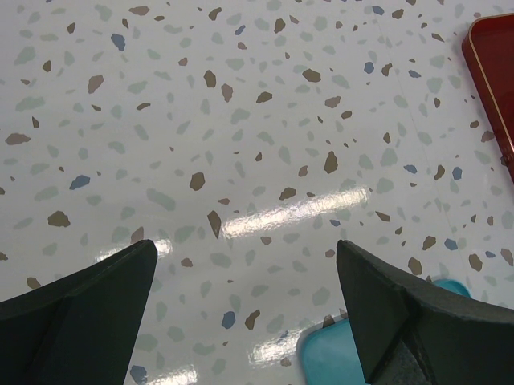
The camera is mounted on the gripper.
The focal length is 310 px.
gripper advance to level with the red tray seen at (487,44): 31.7 cm
side offset the red tray seen at (487,44): 29.3 cm right
